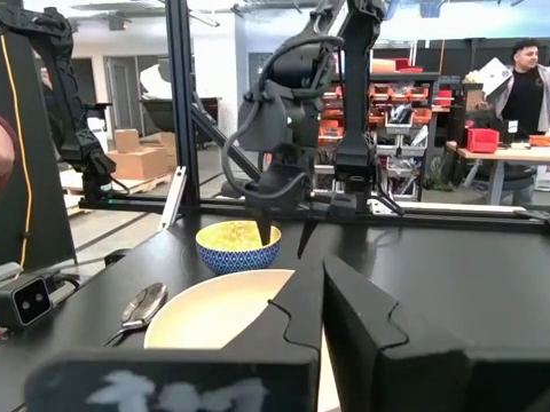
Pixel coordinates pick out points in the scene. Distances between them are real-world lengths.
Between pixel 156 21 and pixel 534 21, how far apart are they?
405.9 centimetres

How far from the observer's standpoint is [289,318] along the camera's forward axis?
67 millimetres

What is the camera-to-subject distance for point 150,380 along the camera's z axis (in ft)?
0.12

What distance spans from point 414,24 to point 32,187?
360.8cm

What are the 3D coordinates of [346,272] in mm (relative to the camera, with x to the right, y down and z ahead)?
(18, 16, 90)

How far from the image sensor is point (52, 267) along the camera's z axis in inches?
86.23

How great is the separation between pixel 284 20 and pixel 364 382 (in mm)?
4972

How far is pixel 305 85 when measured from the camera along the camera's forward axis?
0.44 metres

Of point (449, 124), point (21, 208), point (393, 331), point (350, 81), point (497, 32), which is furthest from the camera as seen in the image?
point (497, 32)

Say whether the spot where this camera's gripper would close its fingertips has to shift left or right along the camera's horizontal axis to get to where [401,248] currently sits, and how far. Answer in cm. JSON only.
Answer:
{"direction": "right", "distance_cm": 19.8}

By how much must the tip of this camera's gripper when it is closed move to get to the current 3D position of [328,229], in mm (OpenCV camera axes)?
(89, 26, 599)

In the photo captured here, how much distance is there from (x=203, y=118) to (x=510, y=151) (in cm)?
196.0

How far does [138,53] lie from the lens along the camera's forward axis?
4.51 metres

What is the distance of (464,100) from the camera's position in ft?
8.43

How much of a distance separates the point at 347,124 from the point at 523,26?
400.4cm

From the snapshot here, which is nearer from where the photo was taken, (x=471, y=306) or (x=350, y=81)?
(x=471, y=306)

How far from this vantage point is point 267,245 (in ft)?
1.66

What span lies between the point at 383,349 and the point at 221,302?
0.36 m

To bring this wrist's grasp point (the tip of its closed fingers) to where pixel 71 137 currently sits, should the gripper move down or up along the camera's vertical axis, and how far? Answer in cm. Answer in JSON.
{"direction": "up", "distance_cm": 15.9}

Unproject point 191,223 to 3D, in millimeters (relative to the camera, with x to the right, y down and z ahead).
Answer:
(-163, 35, 734)

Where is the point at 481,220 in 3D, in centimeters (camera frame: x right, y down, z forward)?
(39.6, 2.7, 69.8)

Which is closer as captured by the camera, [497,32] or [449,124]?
[449,124]

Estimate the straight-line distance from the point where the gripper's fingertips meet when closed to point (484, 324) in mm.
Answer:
386

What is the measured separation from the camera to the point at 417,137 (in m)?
2.06

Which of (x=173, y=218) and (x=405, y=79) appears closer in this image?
(x=173, y=218)

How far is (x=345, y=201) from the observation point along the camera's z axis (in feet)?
2.30

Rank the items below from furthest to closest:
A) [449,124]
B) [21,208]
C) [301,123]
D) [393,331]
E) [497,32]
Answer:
1. [497,32]
2. [449,124]
3. [21,208]
4. [301,123]
5. [393,331]
